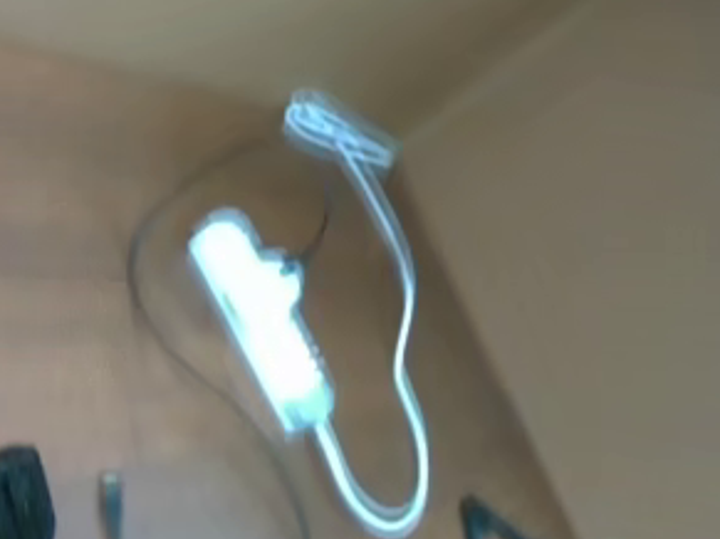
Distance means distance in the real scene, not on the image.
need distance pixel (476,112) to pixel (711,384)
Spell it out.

forty-eight centimetres

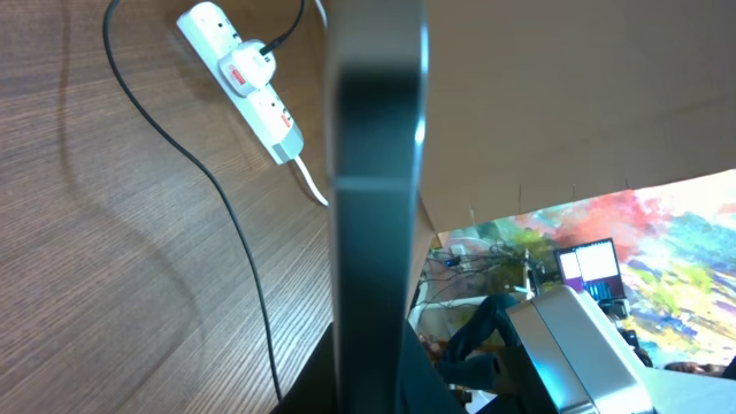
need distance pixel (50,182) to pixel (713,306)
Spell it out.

three hundred five centimetres

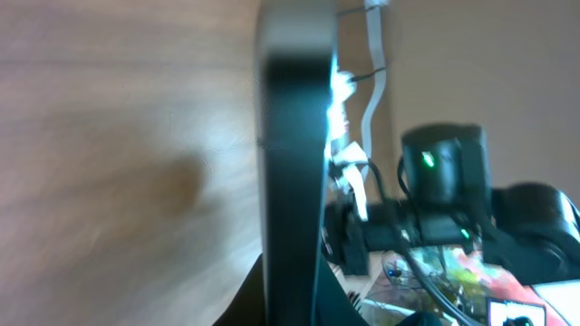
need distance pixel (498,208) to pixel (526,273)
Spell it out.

six centimetres

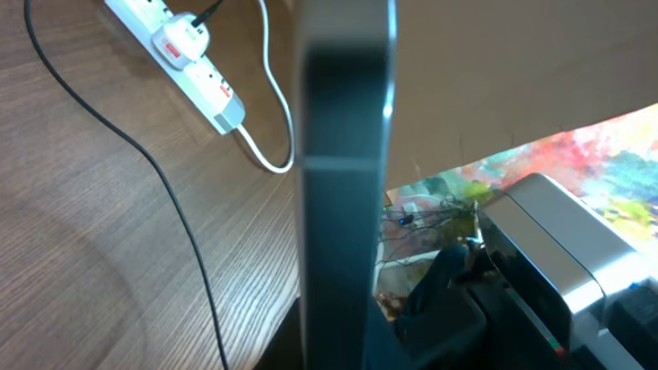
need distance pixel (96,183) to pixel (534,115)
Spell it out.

eighty centimetres

